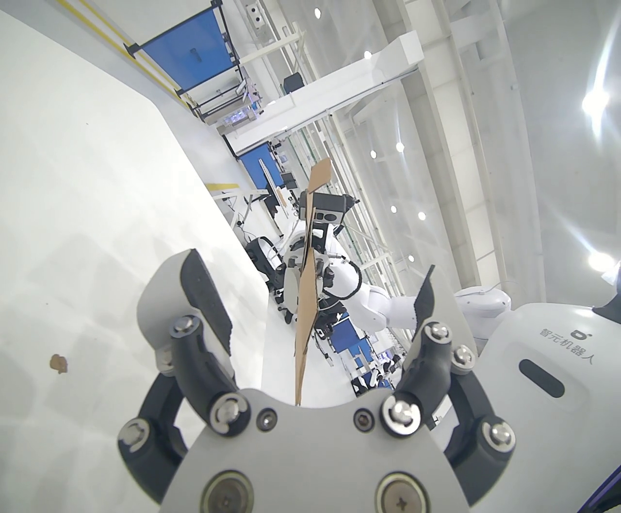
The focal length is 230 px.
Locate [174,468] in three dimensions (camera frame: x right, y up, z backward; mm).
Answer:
(-40, -59, -60)

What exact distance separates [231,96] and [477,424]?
5075mm

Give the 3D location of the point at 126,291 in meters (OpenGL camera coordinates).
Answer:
(-0.193, -0.036, -0.227)

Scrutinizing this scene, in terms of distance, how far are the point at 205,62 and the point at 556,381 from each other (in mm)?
4192

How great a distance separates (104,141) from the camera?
30.0 centimetres

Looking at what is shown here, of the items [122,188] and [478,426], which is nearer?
[478,426]

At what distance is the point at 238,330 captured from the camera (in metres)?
0.421

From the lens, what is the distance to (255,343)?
0.458 metres

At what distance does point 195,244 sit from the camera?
0.422m

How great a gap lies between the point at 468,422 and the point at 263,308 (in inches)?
23.15

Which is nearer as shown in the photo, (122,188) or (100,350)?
(100,350)

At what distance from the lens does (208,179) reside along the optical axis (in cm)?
297.7

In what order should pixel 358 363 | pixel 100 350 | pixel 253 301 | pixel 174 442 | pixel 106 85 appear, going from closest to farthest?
pixel 174 442 < pixel 100 350 < pixel 106 85 < pixel 253 301 < pixel 358 363

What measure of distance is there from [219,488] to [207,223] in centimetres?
55.2

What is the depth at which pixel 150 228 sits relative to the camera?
1.032 feet

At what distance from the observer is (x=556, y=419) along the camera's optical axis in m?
0.268

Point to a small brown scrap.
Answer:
(57, 363)

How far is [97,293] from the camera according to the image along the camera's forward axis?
196 millimetres
